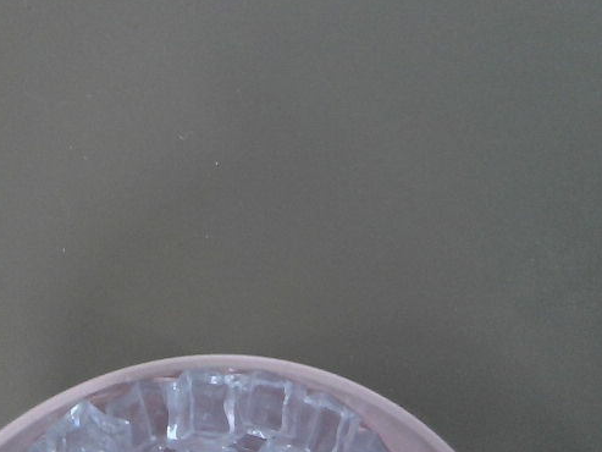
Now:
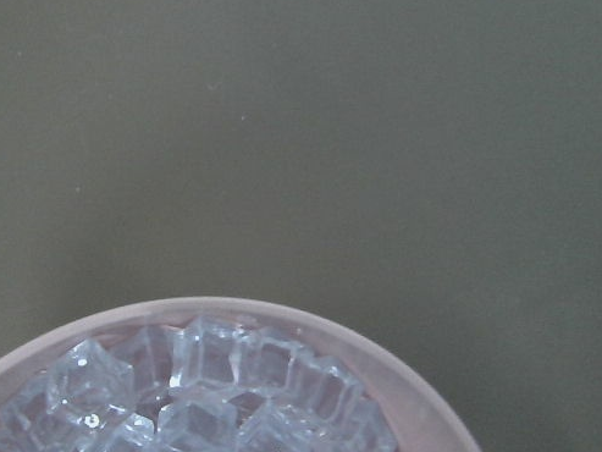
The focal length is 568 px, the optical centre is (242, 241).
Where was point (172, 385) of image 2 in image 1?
[170, 437]
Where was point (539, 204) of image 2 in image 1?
[522, 209]
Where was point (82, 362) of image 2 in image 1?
[78, 424]
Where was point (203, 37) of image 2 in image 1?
[170, 88]
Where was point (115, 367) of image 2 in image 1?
[111, 425]
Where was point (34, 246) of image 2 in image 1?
[28, 309]
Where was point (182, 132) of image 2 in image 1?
[160, 182]
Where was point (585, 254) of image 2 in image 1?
[575, 253]
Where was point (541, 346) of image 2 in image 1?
[543, 350]
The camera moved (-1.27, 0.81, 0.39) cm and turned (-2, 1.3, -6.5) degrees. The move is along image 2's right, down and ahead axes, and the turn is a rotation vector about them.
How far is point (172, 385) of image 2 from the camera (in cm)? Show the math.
Match in image 1: (170, 437)
Lens distortion: small
Without the rotation = (170, 437) rotated by (2, -1.3, 6.5) degrees = (137, 406)
Parallax in x = 137 - 172 = -35 px
Pixels from centre = 137 - 242 = -105 px
Depth = (focal length * move right - pixels from centre * move ahead) / parallax = (568 * (-1.27) - (-105) * 0.39) / (-35) = (-721.36 - (-40.95)) / (-35) = -680.41 / (-35) = 19.4 cm
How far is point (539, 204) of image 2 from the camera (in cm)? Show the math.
Match in image 1: (522, 209)
Lens distortion: small
Without the rotation = (522, 209) rotated by (2, -1.3, 6.5) degrees = (510, 220)
Parallax in x = 510 - 539 = -29 px
Pixels from centre = 510 - 242 = 268 px
Depth = (focal length * move right - pixels from centre * move ahead) / parallax = (568 * (-1.27) - 268 * 0.39) / (-29) = (-721.36 - 104.52) / (-29) = -825.88 / (-29) = 28.5 cm
